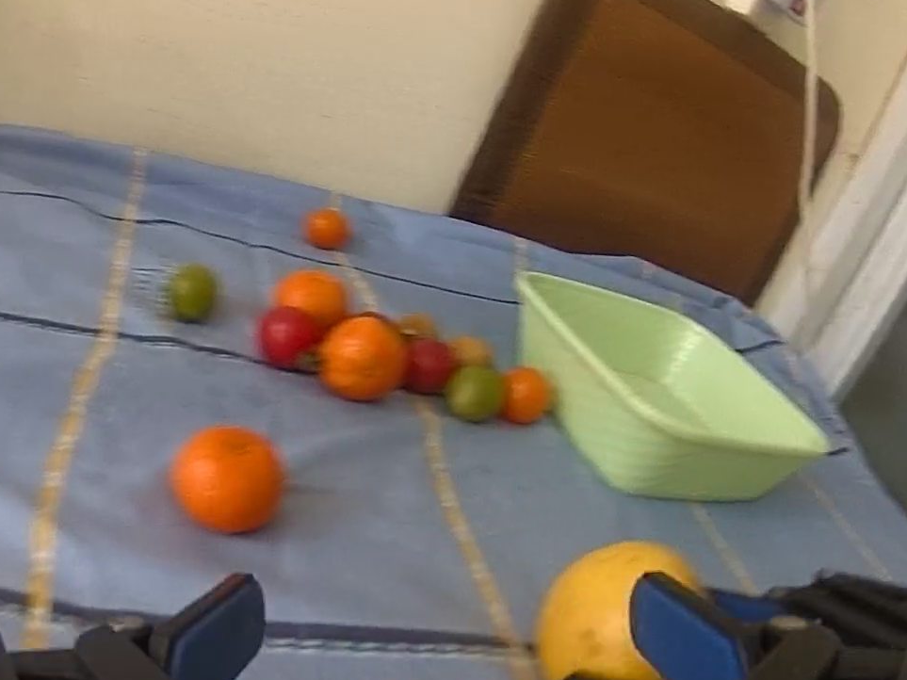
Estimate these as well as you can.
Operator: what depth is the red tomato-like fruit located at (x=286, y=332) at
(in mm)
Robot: Its depth is about 321 millimetres.
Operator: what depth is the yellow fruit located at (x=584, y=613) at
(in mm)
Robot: Its depth is about 215 millimetres.
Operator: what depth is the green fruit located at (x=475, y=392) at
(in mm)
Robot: Its depth is about 351 millimetres.
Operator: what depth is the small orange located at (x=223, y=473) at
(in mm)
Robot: Its depth is about 222 millimetres.
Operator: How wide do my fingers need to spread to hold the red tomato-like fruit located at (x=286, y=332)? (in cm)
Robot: 2.9 centimetres
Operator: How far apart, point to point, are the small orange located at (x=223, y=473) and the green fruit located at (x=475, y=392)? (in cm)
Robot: 15.8 centimetres or so.
